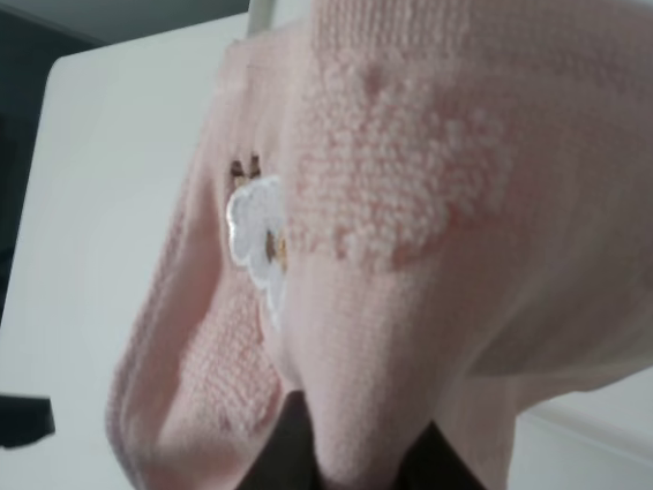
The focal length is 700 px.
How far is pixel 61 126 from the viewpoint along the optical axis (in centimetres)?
69.2

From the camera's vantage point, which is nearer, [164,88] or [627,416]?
[627,416]

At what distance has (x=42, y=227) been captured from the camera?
2.291 ft

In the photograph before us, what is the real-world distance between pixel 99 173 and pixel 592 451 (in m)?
0.474

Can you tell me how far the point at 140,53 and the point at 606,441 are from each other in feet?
1.547

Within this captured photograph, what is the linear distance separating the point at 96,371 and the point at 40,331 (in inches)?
4.72

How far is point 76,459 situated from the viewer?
59.9 cm

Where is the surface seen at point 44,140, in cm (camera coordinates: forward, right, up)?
(71.8, -28.5, 10.6)

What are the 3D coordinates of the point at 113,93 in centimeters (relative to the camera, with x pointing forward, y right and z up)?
(62.0, -18.7, 13.3)

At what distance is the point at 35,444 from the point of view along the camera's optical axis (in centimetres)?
66.1

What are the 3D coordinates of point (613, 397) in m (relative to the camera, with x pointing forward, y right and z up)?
(0.294, 0.119, -0.063)

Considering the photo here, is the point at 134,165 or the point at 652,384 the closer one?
the point at 652,384

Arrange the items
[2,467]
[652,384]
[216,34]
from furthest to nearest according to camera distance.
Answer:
[2,467]
[216,34]
[652,384]

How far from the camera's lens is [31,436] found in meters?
0.664

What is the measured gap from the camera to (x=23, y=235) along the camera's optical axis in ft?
2.397

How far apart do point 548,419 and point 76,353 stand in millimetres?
439

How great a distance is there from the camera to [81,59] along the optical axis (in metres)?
0.676

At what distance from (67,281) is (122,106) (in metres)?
0.169

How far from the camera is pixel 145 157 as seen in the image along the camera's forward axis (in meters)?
0.569

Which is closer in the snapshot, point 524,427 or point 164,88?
point 524,427

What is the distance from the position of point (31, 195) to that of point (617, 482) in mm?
625

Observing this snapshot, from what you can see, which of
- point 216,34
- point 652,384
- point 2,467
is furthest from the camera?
point 2,467

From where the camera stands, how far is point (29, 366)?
2.259 ft
